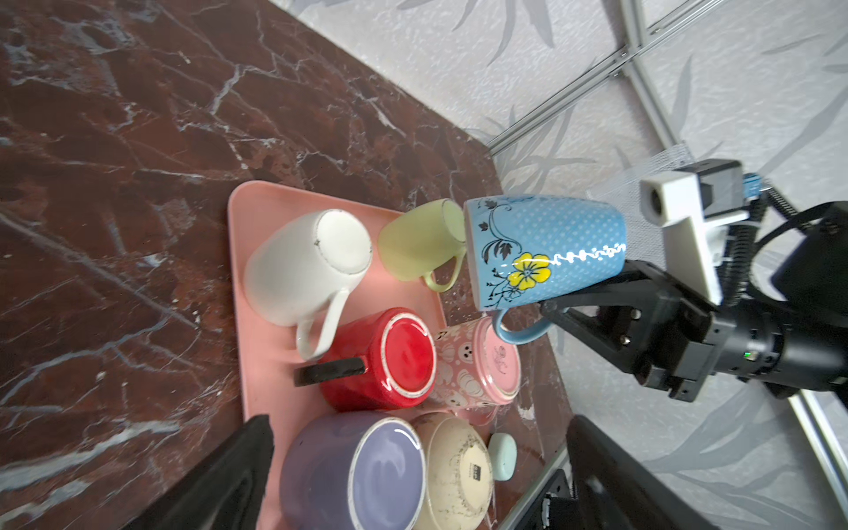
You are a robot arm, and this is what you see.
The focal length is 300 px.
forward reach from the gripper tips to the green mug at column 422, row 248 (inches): 10.8
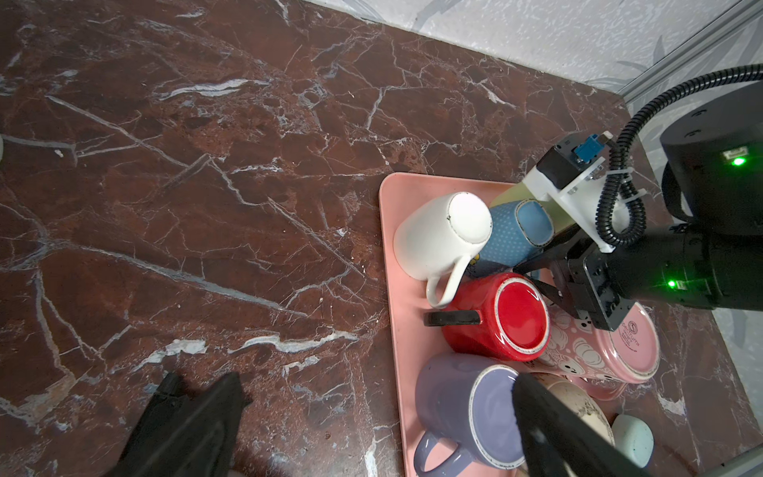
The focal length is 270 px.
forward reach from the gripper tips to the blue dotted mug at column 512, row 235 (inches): 7.6
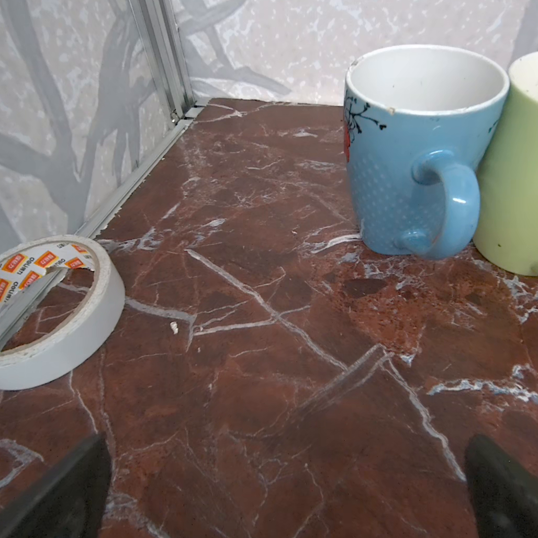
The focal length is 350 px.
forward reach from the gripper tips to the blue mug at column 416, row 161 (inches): 4.5
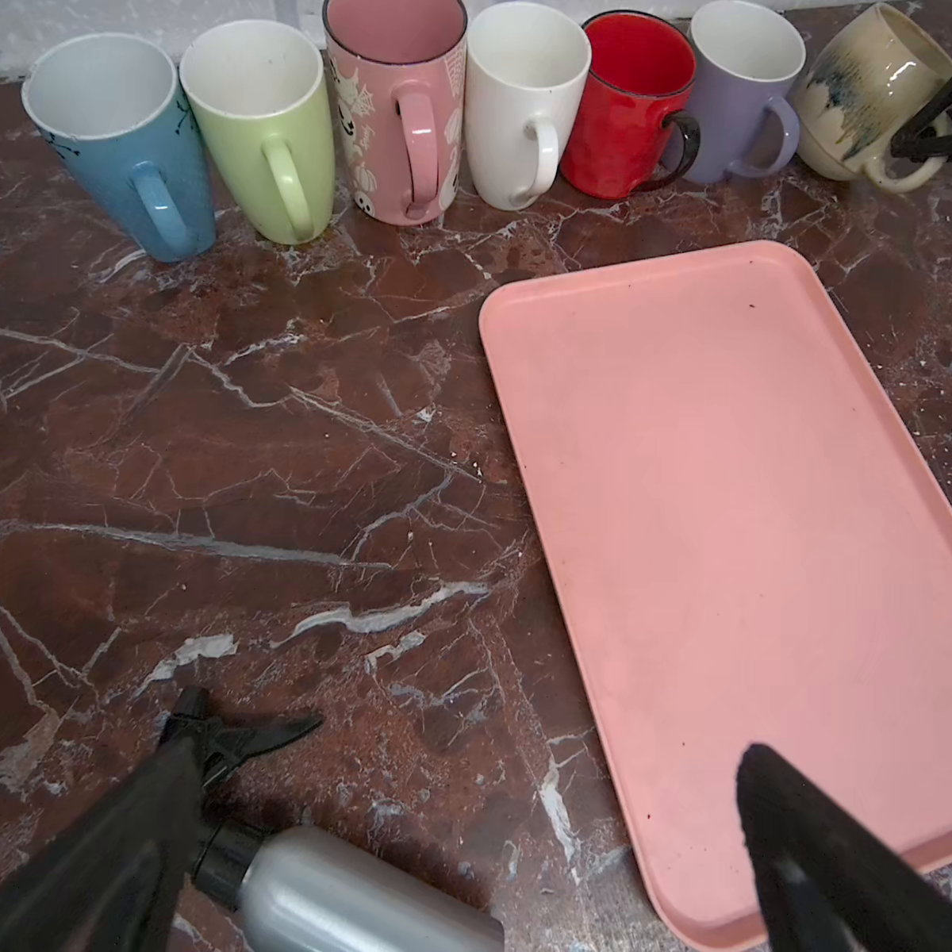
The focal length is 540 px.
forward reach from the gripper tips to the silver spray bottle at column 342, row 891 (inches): 2.8
